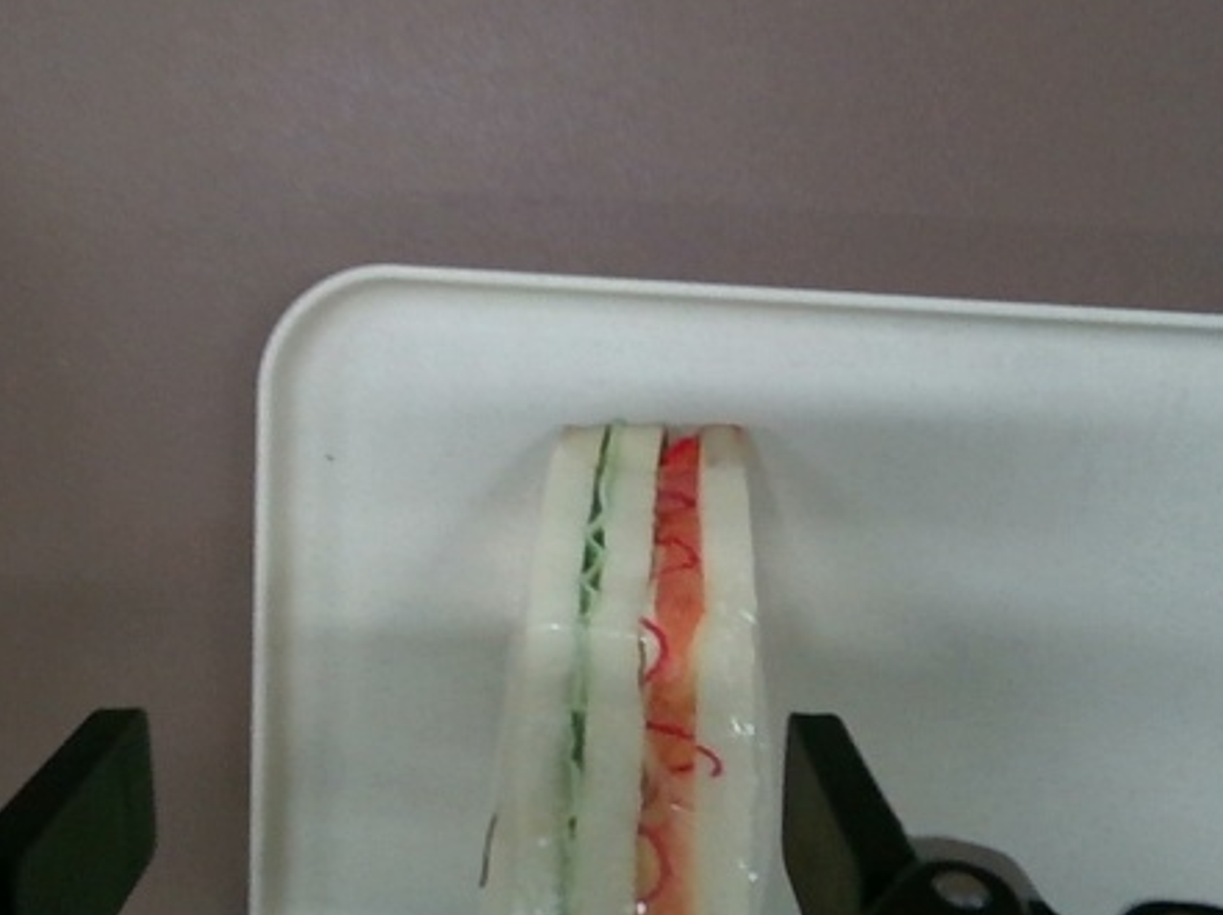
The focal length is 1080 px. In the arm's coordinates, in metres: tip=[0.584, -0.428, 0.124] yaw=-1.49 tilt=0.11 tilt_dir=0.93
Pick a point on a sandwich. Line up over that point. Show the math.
Sandwich: pixel (639, 730)
Going straight down, the gripper lands at: (532, 575)
Offset right in the image: about 0.024 m
Offset up in the image: about -0.026 m
Image right, in the arm's axes = (cos(yaw), sin(yaw)) = (cos(-1.49), sin(-1.49)) = (0.081, -0.997)
Image up, in the arm's axes = (-sin(yaw), cos(yaw)) = (0.997, 0.081)
Move = offset right * image right + offset up * image up = 0.024 * (0.081, -0.997) + (-0.026) * (0.997, 0.081) = (-0.024, -0.026) m
New position = tip + move = (0.584, -0.428) + (-0.024, -0.026) = (0.560, -0.454) m
Length of the move = sqrt((-0.024)^2 + (-0.026)^2) = 0.035 m
Lined up to begin with (within 0.02 m)? 0.035 >= 0.02, so no
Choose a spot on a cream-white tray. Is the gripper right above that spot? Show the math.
Cream-white tray: pixel (1046, 506)
Going straight down, the gripper lands at: (532, 575)
Offset right in the image: about 0.128 m
Offset up in the image: about 0.010 m
Image right, in the arm's axes = (cos(yaw), sin(yaw)) = (cos(-1.49), sin(-1.49)) = (0.081, -0.997)
Image up, in the arm's axes = (-sin(yaw), cos(yaw)) = (0.997, 0.081)
Move = offset right * image right + offset up * image up = 0.128 * (0.081, -0.997) + 0.010 * (0.997, 0.081) = (0.020, -0.127) m
New position = tip + move = (0.584, -0.428) + (0.020, -0.127) = (0.604, -0.555) m
Length of the move = sqrt(0.020^2 + (-0.127)^2) = 0.129 m
Lined up (within 0.02 m)? 0.129 >= 0.02, so no
